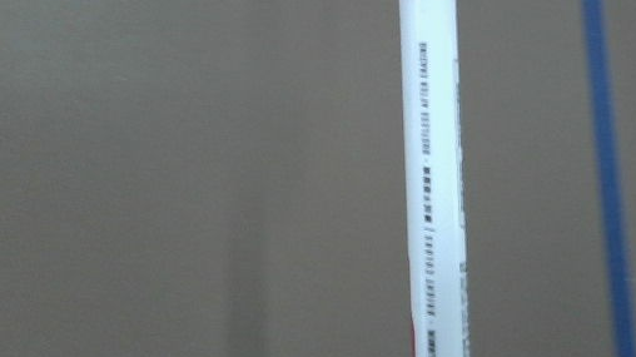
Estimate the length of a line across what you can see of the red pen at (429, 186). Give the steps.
Physical size ≈ 1.4 cm
Endpoints: (406, 188), (463, 185)
Size in pixels = √((463 - 406)² + (188 - 185)²) = 57 px
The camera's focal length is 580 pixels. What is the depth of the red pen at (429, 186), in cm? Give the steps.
Distance from the camera = focal length · physical size / size in pixels = 580 · 1.4 / 57 = 14.2 cm
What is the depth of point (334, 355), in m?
0.288
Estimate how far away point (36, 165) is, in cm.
31.6
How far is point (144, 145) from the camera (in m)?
0.312
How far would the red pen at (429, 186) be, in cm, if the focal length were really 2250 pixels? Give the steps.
Distance from the camera = focal length · physical size / size in pixels = 2250 · 1.4 / 57 = 55.3 cm
